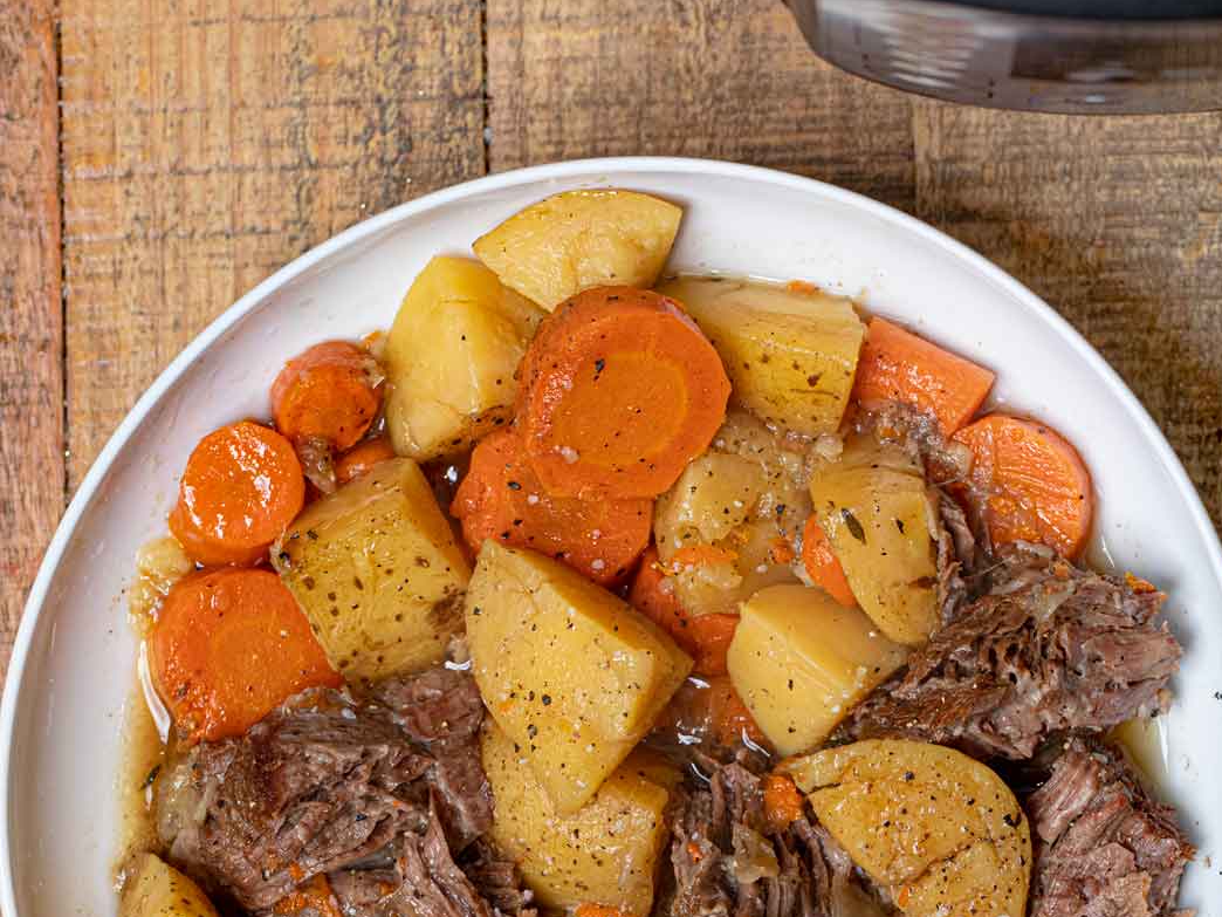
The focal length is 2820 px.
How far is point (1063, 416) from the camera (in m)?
0.53
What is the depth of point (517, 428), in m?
0.52
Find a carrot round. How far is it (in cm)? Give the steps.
Position in the image: (619, 394)
Edges: (567, 493), (668, 299)
Size in pixels = sqrt((668 - 567)^2 + (493 - 299)^2) = 219 px
Actual size ≈ 4.0 cm
Depth = focal length * actual size / size in pixels = 2820 * 4.0 / 219 = 51.5 cm
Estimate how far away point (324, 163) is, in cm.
55.2
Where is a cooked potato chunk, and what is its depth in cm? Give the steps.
Position in the image: (565, 668)
Edges: (495, 543), (619, 762)
Size in pixels = sqrt((619 - 495)^2 + (762 - 543)^2) = 252 px
Actual size ≈ 4.6 cm
Depth = focal length * actual size / size in pixels = 2820 * 4.6 / 252 = 51.5 cm
